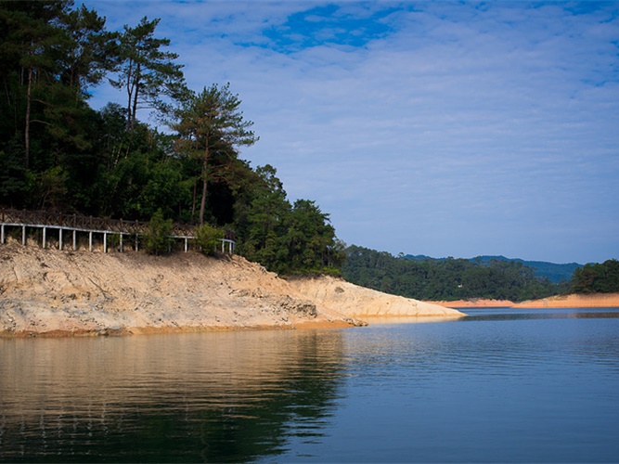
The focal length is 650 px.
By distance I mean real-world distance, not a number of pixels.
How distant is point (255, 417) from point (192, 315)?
3513cm

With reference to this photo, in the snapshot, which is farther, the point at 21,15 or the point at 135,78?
the point at 135,78

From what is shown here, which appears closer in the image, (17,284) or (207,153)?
(17,284)

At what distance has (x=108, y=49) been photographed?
60.4 metres

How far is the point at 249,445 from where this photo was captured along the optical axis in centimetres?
1293

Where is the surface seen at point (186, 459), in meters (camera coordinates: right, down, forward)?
(-2.25, 4.16, 11.88)

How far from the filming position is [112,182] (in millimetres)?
56488

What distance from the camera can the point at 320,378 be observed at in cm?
2239

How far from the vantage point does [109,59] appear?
2406 inches

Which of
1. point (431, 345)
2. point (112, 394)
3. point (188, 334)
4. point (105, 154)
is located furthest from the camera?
point (105, 154)

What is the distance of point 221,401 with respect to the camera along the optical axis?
17.7 metres

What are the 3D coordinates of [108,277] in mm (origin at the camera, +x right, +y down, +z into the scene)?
(-15192, 3397, 49149)

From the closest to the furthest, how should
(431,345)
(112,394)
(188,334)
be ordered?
(112,394)
(431,345)
(188,334)

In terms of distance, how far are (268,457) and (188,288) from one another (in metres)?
41.1

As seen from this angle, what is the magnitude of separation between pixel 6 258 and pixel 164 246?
12.9 m

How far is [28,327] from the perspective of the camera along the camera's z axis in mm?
41843

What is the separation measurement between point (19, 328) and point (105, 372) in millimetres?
20735

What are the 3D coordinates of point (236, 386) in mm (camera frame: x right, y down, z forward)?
(-2297, 4843, 20361)

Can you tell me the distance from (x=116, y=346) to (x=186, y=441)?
23.6 m

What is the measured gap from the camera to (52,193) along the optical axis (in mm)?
51846

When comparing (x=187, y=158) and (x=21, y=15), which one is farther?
(x=187, y=158)

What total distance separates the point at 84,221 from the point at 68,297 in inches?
333

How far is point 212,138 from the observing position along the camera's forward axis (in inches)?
2471
